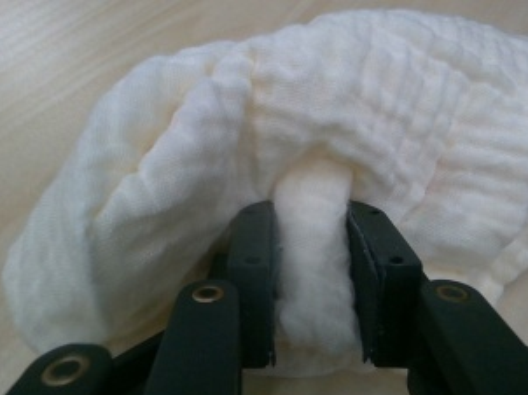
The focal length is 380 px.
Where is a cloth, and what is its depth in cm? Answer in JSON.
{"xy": [390, 112], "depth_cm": 9.5}
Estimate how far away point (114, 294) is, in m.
0.080
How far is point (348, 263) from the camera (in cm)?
9.0
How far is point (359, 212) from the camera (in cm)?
9.3
